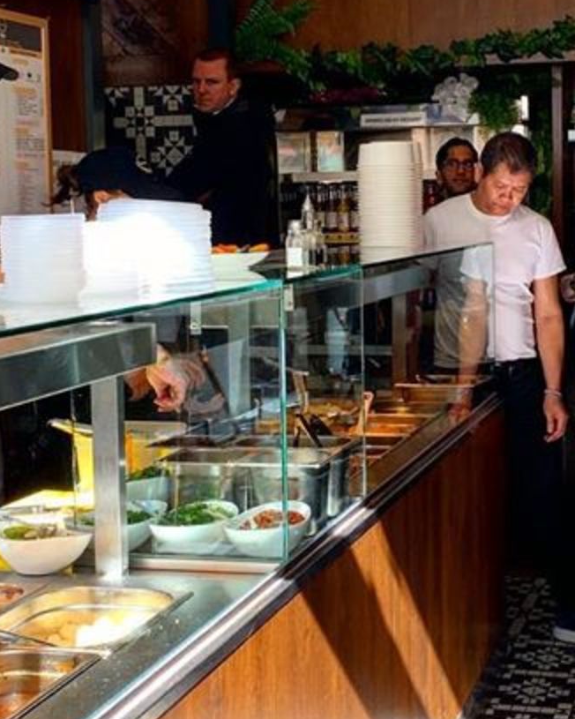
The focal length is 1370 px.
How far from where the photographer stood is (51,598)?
232 cm

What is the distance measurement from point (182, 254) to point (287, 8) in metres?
4.27

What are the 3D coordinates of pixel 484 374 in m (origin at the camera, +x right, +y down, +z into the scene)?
(0.72, 0.05, 4.99)

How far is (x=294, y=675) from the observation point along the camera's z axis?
2588 mm

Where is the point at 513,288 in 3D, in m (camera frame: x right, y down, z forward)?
(0.84, -0.26, 5.04)

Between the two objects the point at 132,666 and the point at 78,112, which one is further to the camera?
the point at 78,112

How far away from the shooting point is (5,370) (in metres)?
1.77

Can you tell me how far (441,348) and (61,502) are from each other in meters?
2.19

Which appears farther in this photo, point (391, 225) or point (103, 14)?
point (103, 14)

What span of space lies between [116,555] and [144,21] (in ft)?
15.7

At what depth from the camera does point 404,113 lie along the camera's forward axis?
663cm

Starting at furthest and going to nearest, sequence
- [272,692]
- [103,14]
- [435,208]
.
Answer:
[103,14] → [435,208] → [272,692]

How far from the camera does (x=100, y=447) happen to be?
2399mm

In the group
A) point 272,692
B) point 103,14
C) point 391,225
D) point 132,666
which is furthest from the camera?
point 103,14

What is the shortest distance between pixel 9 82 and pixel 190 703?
349cm

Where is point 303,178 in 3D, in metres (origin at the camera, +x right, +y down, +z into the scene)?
(0.08, -0.89, 6.75)

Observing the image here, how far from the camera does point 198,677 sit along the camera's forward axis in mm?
2139

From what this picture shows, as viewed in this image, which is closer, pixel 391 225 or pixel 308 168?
pixel 391 225

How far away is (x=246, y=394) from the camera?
8.66 feet

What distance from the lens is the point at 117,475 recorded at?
2412mm

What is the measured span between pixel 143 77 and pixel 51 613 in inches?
191

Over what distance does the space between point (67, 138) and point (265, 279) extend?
322cm

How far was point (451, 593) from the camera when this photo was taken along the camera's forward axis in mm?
4075
